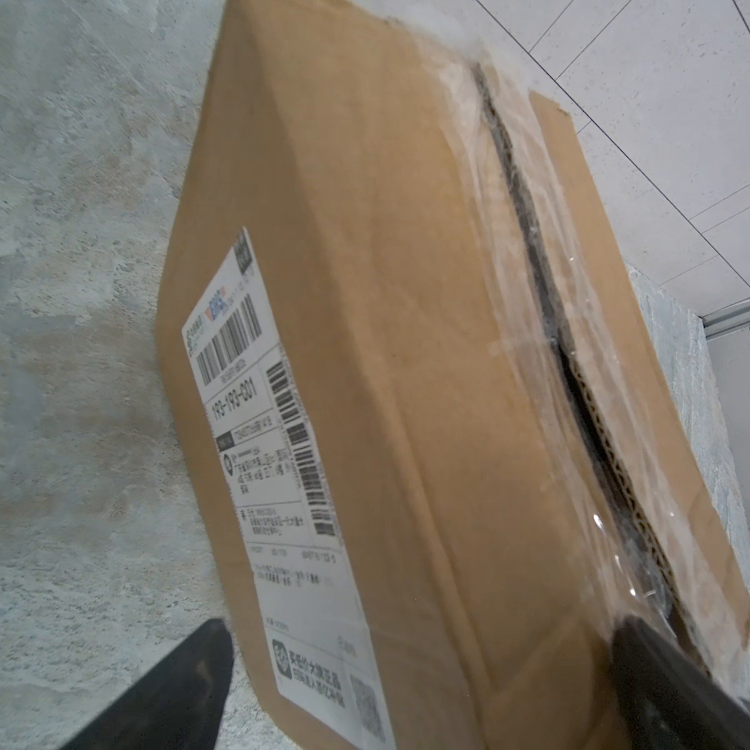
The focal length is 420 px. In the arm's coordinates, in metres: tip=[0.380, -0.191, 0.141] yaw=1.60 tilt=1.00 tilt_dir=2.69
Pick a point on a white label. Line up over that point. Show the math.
White label: pixel (317, 631)
Where the gripper would land: (415, 642)
Offset right in the picture ≈ -0.007 m
Offset up in the picture ≈ -0.001 m
Picture right, in the arm's axes = (cos(yaw), sin(yaw)) = (cos(1.60), sin(1.60)) = (-0.029, 1.000)
Picture up, in the arm's axes = (-sin(yaw), cos(yaw)) = (-1.000, -0.029)
Move = offset right · picture right + offset up · picture up = -0.007 · (-0.029, 1.000) + (-0.001) · (-1.000, -0.029) = (0.001, -0.007) m
Goal = tip + move = (0.380, -0.191) + (0.001, -0.007) = (0.381, -0.198) m
Distance to move = √(0.001² + (-0.007)²) = 0.007 m
Lined up before moving (within 0.02 m)? 0.007 < 0.02, so yes
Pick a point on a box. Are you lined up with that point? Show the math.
Box: pixel (454, 501)
Where the gripper would land: (415, 642)
Offset right in the picture ≈ -0.008 m, after correcting for the viewing angle (in raw pixels, the point is right of the landing spot)
Offset up in the picture ≈ 0.025 m
Picture right, in the arm's axes = (cos(yaw), sin(yaw)) = (cos(1.60), sin(1.60)) = (-0.029, 1.000)
Picture up, in the arm's axes = (-sin(yaw), cos(yaw)) = (-1.000, -0.029)
Move = offset right · picture right + offset up · picture up = -0.008 · (-0.029, 1.000) + 0.025 · (-1.000, -0.029) = (-0.025, -0.009) m
Goal = tip + move = (0.380, -0.191) + (-0.025, -0.009) = (0.355, -0.200) m
Distance to move = √((-0.025)² + (-0.009)²) = 0.027 m
Lined up (within 0.02 m)? 0.027 ≥ 0.02, so no
